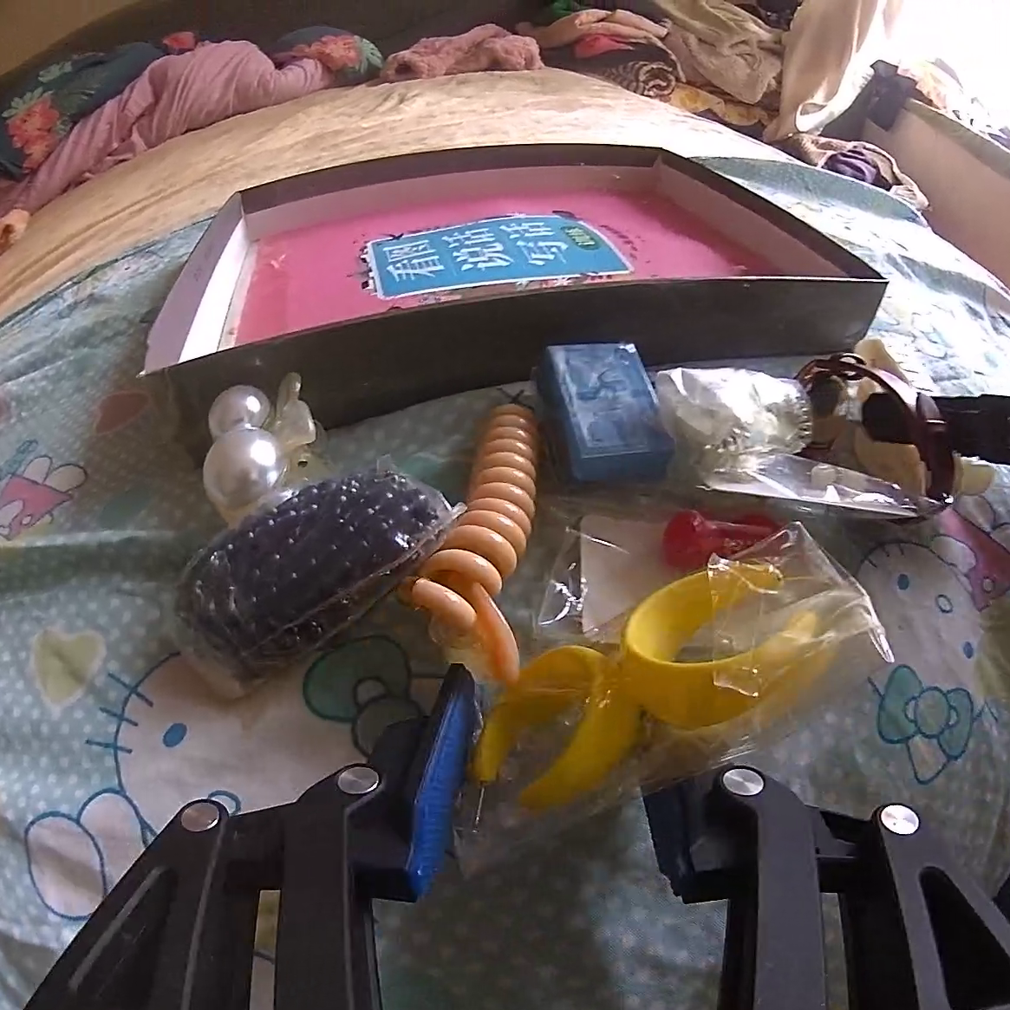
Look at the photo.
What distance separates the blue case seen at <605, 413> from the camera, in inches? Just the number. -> 5.6
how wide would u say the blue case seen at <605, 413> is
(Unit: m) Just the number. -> 0.032
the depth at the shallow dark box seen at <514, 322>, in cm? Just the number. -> 15.1
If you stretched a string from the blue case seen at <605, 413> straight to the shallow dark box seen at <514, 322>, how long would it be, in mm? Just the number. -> 42
